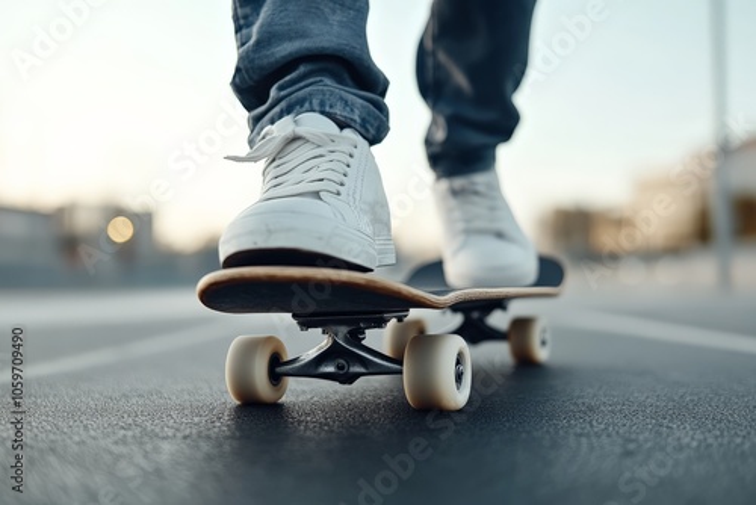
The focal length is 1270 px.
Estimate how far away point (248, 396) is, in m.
1.13
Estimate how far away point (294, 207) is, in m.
1.02
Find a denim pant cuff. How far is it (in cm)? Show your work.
Location: (330, 109)
Edge pixels: (250, 121), (384, 115)
Size in the image = sqrt((384 - 250)**2 + (121 - 115)**2) = 134 px
Actual size ~ 11.9 cm
Distance from the camera = focal length * actual size / size in the image = 1270 * 11.9 / 134 = 112.8 cm
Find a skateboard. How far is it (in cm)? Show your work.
Location: (366, 312)
Edge pixels: (200, 300), (548, 330)
Size in the image = sqrt((548 - 200)**2 + (330 - 300)**2) = 349 px
Actual size ~ 30.3 cm
Distance from the camera = focal length * actual size / size in the image = 1270 * 30.3 / 349 = 110.3 cm
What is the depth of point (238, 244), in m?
1.01
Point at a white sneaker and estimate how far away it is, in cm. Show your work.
Location: (312, 201)
Edge pixels: (224, 266), (371, 153)
Size in the image = sqrt((371 - 224)**2 + (266 - 153)**2) = 185 px
Actual size ~ 15.5 cm
Distance from the camera = focal length * actual size / size in the image = 1270 * 15.5 / 185 = 106.4 cm
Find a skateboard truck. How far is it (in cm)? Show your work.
Location: (340, 350)
Edge pixels: (271, 365), (405, 316)
Size in the image = sqrt((405 - 271)**2 + (365 - 316)**2) = 143 px
Actual size ~ 12.7 cm
Distance from the camera = focal length * actual size / size in the image = 1270 * 12.7 / 143 = 112.8 cm
